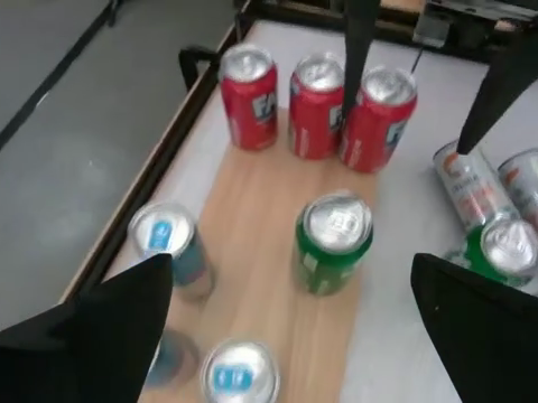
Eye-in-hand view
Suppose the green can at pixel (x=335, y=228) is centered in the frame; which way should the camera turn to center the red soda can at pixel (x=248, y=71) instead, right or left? left
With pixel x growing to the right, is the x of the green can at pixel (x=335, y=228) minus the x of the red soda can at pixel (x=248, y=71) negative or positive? positive
